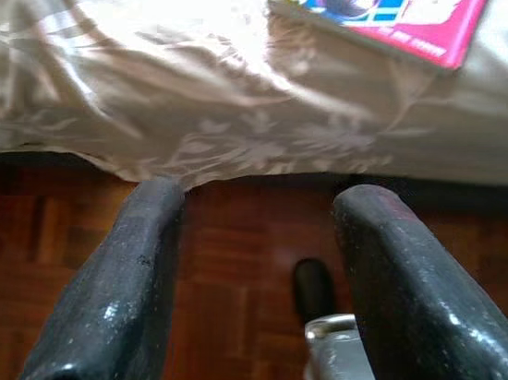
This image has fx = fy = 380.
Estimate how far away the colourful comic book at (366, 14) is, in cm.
30.2
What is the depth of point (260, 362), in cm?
69.6
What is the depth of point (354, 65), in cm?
30.4
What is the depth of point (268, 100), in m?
0.317
